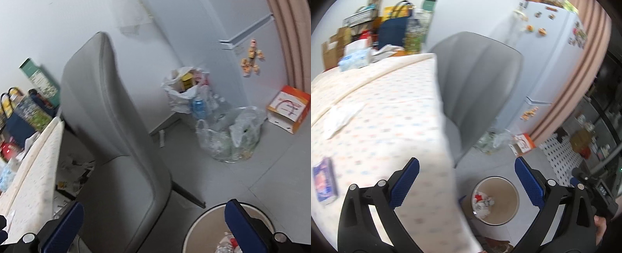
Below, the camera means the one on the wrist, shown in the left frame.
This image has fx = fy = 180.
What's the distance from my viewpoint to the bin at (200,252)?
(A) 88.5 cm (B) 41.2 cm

(B)

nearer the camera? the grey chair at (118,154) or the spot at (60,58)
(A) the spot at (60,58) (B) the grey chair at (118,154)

(B)

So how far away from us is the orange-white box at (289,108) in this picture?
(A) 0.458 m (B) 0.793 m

(B)

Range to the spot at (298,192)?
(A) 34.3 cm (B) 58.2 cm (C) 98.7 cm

(B)

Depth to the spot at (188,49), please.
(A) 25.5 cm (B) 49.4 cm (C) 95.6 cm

(C)

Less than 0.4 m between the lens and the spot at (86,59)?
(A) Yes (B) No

(B)

